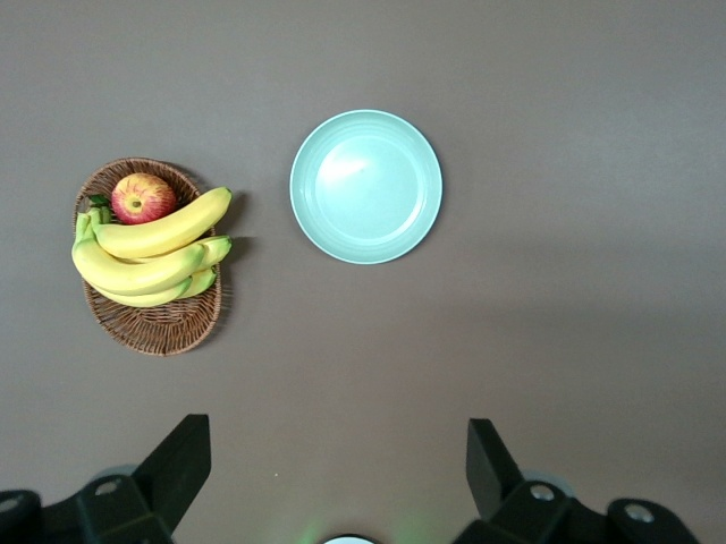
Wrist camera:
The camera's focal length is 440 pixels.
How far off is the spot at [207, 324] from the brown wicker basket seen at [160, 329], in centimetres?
Approx. 8.2 cm
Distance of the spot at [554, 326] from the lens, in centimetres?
Approx. 61.0 cm
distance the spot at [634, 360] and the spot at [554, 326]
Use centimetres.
Approx. 12.3 cm
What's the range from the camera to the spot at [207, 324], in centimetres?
Approx. 62.4 cm
